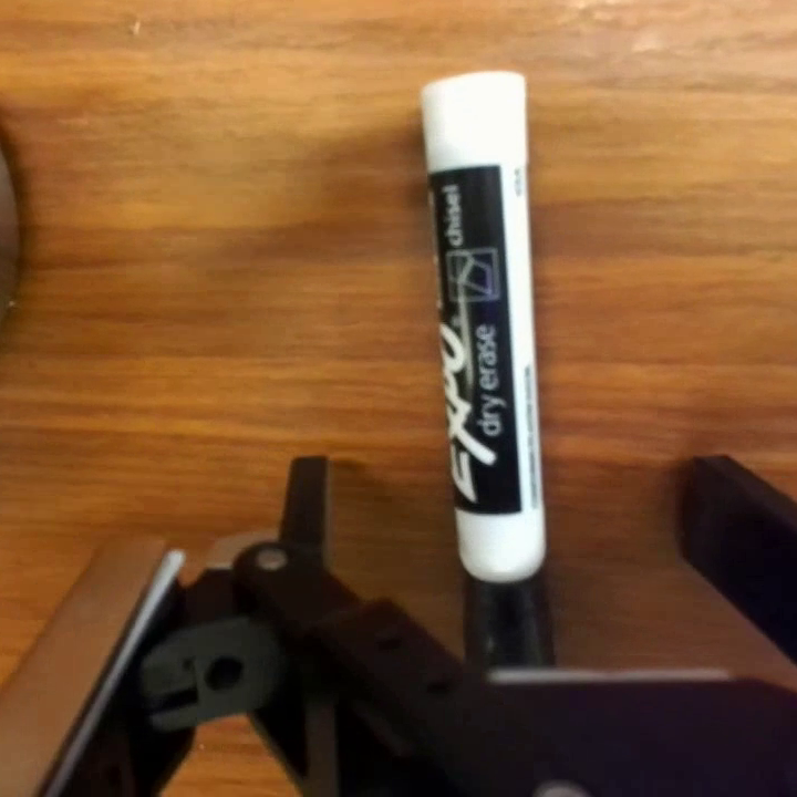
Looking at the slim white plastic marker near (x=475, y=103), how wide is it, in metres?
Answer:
Maybe 0.019 m.
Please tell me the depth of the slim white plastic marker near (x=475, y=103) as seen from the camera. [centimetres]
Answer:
14.9 cm, roughly.
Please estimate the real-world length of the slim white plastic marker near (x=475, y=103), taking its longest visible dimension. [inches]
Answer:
Roughly 4.1 in at its longest.
